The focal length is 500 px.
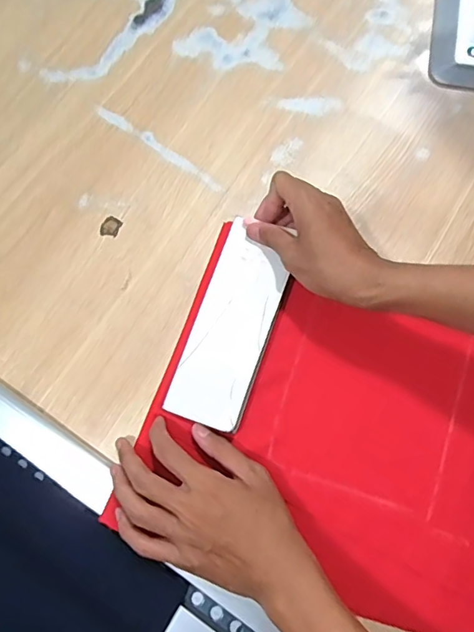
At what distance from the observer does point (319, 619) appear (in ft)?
1.173

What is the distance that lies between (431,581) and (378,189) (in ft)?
1.248

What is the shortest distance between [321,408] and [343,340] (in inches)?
2.75

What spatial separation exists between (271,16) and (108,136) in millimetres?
255

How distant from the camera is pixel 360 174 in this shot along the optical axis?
0.536m

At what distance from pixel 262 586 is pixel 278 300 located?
0.811 ft

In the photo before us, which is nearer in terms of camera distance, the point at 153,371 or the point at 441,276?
the point at 441,276

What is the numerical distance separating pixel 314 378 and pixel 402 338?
94mm

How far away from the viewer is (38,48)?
593mm

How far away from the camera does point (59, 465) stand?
0.455 meters

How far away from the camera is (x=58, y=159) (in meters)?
0.547

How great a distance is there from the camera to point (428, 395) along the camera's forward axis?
0.473 meters

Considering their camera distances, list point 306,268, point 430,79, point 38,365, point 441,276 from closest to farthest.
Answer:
1. point 441,276
2. point 306,268
3. point 38,365
4. point 430,79

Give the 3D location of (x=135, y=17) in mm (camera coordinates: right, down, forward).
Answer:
(-125, -366, 607)

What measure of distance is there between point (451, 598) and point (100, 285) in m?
0.436

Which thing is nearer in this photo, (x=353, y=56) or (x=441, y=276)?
(x=441, y=276)

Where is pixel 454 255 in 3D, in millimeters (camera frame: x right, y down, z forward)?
(224, -62, 509)

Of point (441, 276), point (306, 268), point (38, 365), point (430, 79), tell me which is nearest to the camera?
point (441, 276)

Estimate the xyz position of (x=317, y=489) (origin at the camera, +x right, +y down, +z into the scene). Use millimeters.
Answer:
(73, 159, 455)

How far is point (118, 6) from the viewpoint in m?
0.613

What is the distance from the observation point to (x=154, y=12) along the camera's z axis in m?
0.605

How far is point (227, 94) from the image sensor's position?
1.900 feet

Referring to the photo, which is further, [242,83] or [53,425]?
[242,83]
